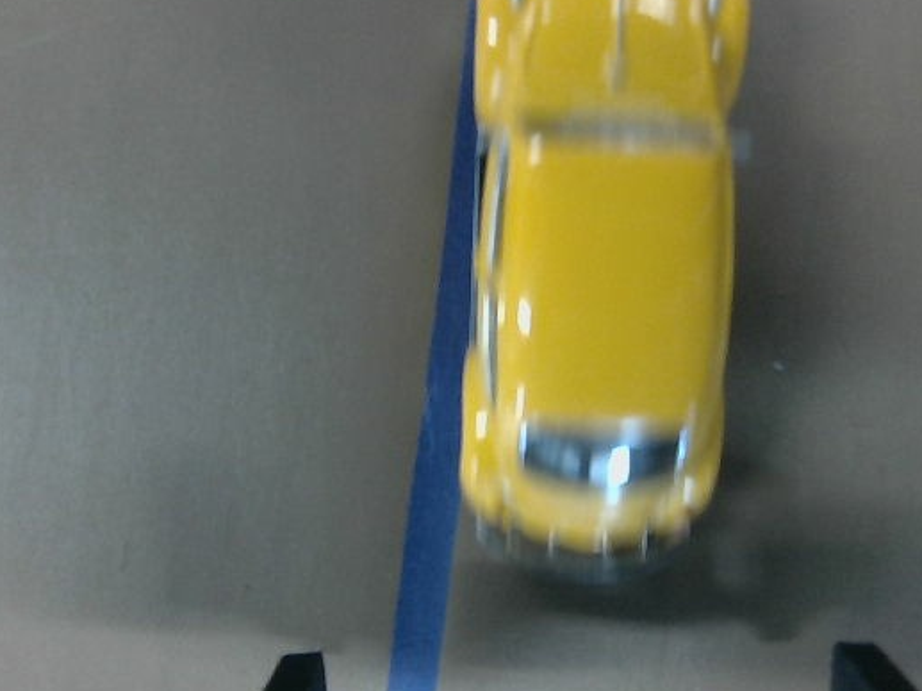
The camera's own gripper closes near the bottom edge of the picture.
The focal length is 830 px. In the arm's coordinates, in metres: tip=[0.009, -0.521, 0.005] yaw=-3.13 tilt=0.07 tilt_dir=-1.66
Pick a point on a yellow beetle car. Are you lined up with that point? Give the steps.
Yellow beetle car: at (607, 284)
Going straight down, the gripper lands at: (566, 646)
Gap right in the picture ≈ 0.005 m
Gap up in the picture ≈ 0.073 m
Picture right, in the arm's axes = (cos(yaw), sin(yaw)) = (cos(-3.13), sin(-3.13)) = (-1.000, -0.012)
Picture up, in the arm's axes = (-sin(yaw), cos(yaw)) = (0.012, -1.000)
Move = gap right × picture right + gap up × picture up = 0.005 × (-1.000, -0.012) + 0.073 × (0.012, -1.000) = (-0.004, -0.073) m
Goal = tip + move = (0.009, -0.521) + (-0.004, -0.073) = (0.005, -0.594) m
Length of the move = √((-0.004)² + (-0.073)²) = 0.073 m
Lined up (within 0.02 m)? 0.073 ≥ 0.02, so no
